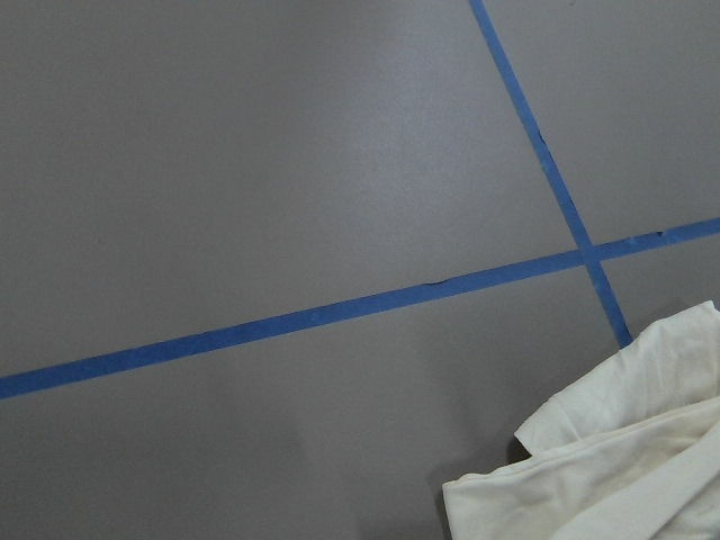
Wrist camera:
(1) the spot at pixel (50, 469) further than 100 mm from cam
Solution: Yep.
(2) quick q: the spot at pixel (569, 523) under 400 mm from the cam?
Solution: Yep.
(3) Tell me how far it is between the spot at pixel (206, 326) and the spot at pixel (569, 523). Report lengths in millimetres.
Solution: Estimated: 197 mm.
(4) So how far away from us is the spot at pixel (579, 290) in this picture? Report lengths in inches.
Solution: 11.7 in.
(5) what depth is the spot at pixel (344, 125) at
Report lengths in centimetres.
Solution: The spot at pixel (344, 125) sits about 31.3 cm away.
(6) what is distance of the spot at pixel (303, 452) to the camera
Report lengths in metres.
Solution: Approximately 0.248 m.
